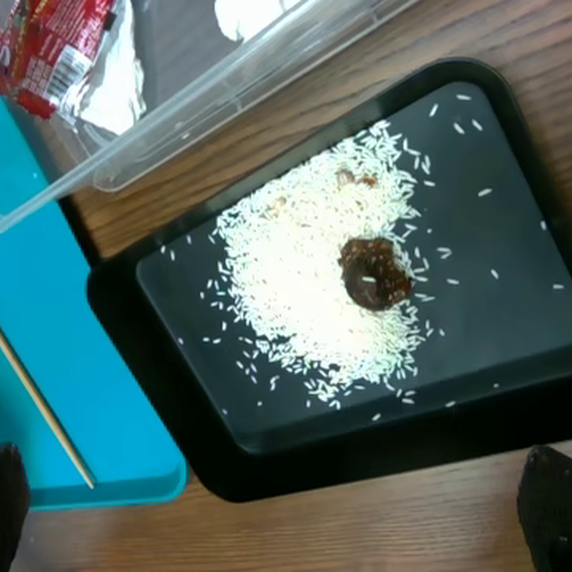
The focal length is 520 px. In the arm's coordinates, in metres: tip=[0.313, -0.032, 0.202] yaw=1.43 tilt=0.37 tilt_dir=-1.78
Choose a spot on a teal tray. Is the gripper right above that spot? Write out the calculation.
Teal tray: at (26, 269)
Going straight down, the gripper lands at: (415, 207)
Gap right in the picture: about -0.293 m
Gap up in the picture: about -0.081 m
Picture right, in the arm's axes = (cos(yaw), sin(yaw)) = (cos(1.43), sin(1.43)) = (0.140, 0.990)
Picture up, in the arm's axes = (-sin(yaw), cos(yaw)) = (-0.990, 0.140)
Move = gap right * picture right + gap up * picture up = -0.293 * (0.140, 0.990) + (-0.081) * (-0.990, 0.140) = (0.039, -0.301) m
Goal = tip + move = (0.313, -0.032) + (0.039, -0.301) = (0.352, -0.333) m
Length of the move = sqrt(0.039^2 + (-0.301)^2) = 0.304 m
Lined up (within 0.02 m)? 0.304 >= 0.02, so no
